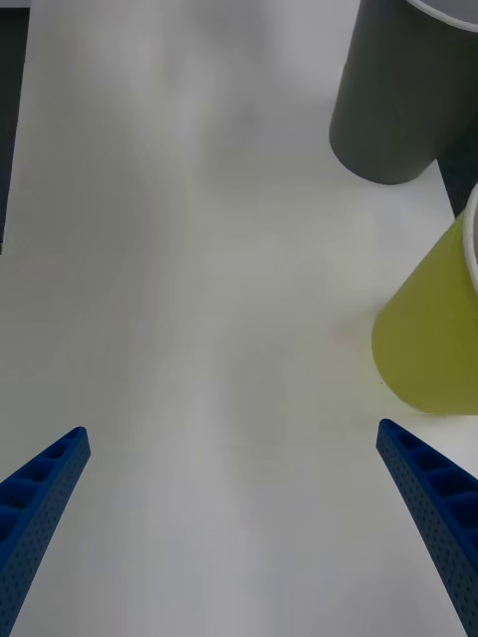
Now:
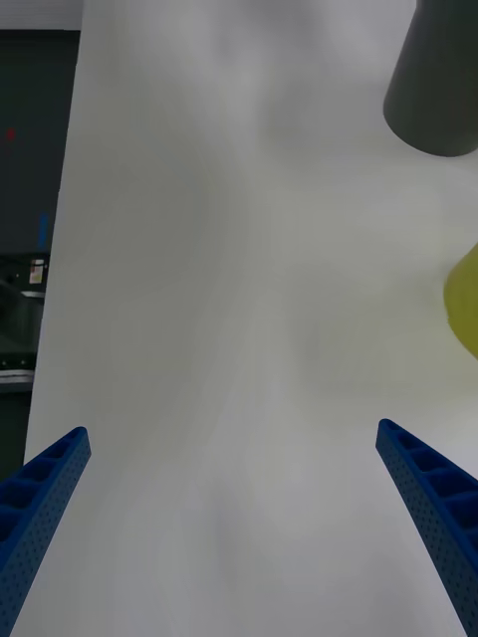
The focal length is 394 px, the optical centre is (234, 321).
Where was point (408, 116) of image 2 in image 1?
[349, 146]
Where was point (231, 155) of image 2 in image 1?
[173, 194]
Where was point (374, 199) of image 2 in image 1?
[314, 233]
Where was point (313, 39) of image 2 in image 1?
[262, 56]
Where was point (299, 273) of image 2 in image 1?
[235, 315]
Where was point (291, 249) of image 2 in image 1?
[228, 291]
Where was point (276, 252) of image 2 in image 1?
[213, 295]
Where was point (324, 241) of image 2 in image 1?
[261, 281]
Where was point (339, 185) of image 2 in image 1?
[279, 220]
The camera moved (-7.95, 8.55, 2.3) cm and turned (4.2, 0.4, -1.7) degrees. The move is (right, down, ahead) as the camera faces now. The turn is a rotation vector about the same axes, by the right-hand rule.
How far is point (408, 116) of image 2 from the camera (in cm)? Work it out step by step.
Same point in image 1: (349, 146)
Lens distortion: small
Without the rotation = (349, 146) rotated by (-4.2, -0.4, 1.7) degrees = (347, 183)
Parallax in y = 183 - 116 = 67 px
Pixels from centre = 183 - 321 = -138 px
Depth = (focal length · move down - pixels from centre · move ahead) / parallax = (394 · 8.55 - (-138) · 2.3) / 67 = (3368.7 - (-317.4)) / 67 = 3686.1 / 67 = 55.0 cm
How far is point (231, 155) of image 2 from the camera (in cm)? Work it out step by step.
Same point in image 1: (173, 194)
Lens distortion: small
Without the rotation = (173, 194) rotated by (-4.2, -0.4, 1.7) degrees = (175, 223)
Parallax in y = 223 - 155 = 68 px
Pixels from centre = 223 - 321 = -98 px
Depth = (focal length · move down - pixels from centre · move ahead) / parallax = (394 · 8.55 - (-98) · 2.3) / 68 = (3368.7 - (-225.4)) / 68 = 3594.1 / 68 = 52.9 cm
